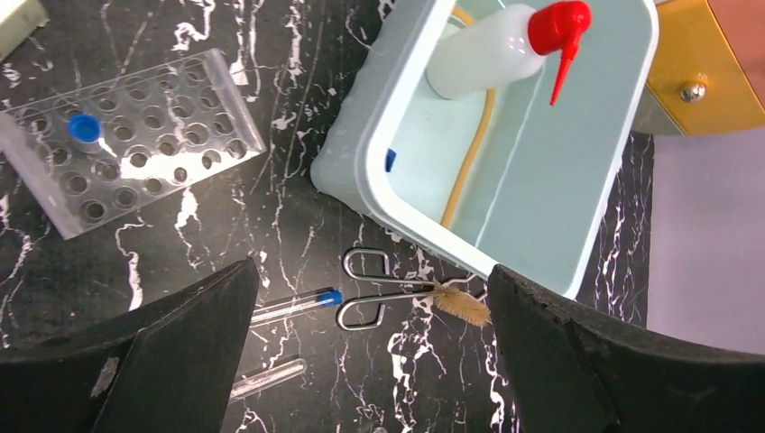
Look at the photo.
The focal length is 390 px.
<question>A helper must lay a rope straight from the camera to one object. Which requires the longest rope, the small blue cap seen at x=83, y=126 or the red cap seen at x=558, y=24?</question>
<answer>The red cap.</answer>
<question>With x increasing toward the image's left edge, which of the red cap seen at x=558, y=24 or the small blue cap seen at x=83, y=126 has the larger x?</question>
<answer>The small blue cap.</answer>
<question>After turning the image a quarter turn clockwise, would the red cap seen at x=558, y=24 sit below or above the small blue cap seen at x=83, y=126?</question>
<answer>Below.</answer>
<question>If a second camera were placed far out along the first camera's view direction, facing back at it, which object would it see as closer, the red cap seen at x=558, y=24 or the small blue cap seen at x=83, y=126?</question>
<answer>The red cap.</answer>
